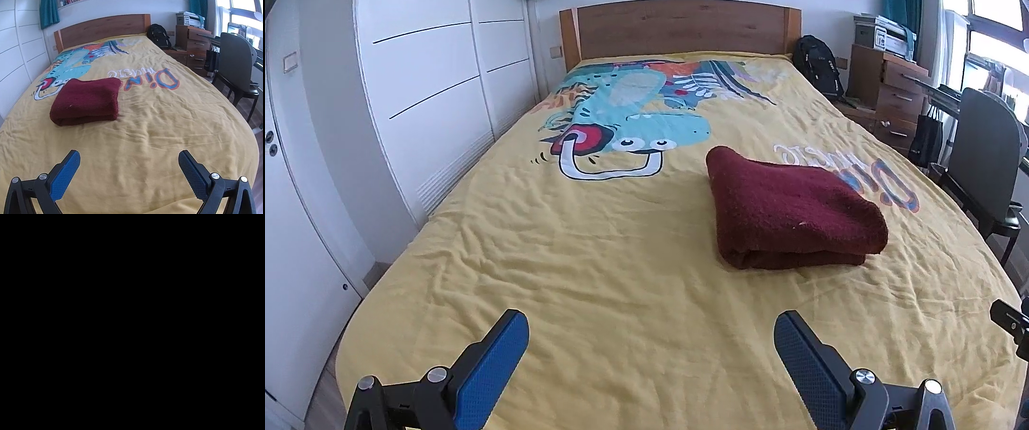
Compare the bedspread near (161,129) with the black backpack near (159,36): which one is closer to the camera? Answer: The bedspread is nearer the lens.
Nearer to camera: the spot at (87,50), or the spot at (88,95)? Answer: Closer: the spot at (88,95)
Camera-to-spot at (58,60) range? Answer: Close to 119.9 centimetres.
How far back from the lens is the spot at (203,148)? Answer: 25.6 centimetres.
